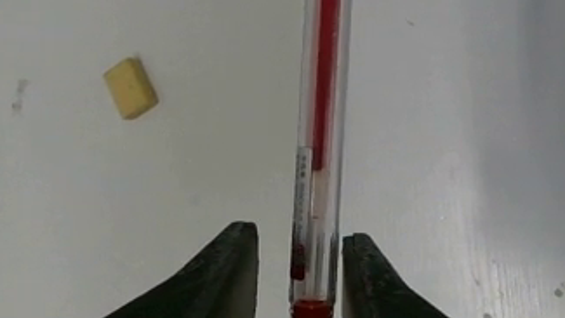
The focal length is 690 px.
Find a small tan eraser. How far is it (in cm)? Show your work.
Pixel: (127, 80)
Opposite edges: (118, 62), (142, 114)
Size in the image = sqrt((142 - 118)^2 + (114 - 62)^2) = 57 px
Real size ≈ 3.6 cm
Depth = focal length * real size / size in the image = 690 * 3.6 / 57 = 43.6 cm
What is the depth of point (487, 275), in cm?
36.1
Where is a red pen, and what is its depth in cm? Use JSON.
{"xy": [320, 155], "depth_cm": 13.1}
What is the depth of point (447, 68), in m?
0.365
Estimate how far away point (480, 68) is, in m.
0.359
